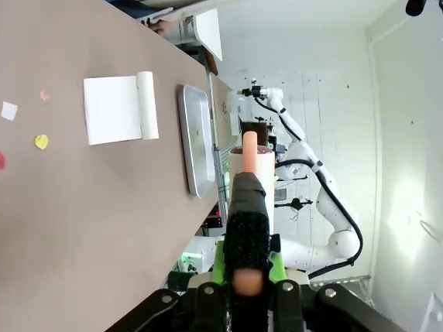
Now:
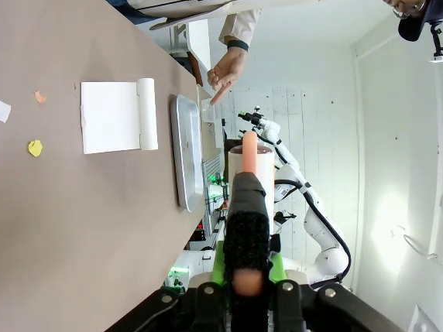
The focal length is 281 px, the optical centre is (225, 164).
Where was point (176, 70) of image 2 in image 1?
[183, 61]
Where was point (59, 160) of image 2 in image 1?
[64, 152]
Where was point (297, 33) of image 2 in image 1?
[309, 18]
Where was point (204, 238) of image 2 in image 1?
[220, 225]
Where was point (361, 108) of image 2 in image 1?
[376, 93]
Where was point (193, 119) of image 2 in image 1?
[202, 107]
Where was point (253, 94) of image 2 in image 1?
[269, 81]
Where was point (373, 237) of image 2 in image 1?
[391, 223]
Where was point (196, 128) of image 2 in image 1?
[206, 116]
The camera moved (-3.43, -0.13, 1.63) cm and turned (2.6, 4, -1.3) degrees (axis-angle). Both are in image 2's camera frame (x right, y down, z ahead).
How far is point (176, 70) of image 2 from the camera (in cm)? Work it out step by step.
Same point in image 1: (183, 61)
Lens distortion: too large to triangulate
Depth ≈ 87.9 cm
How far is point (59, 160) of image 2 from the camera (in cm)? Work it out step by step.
Same point in image 1: (64, 152)
Lens distortion: too large to triangulate
Depth ≈ 30.2 cm
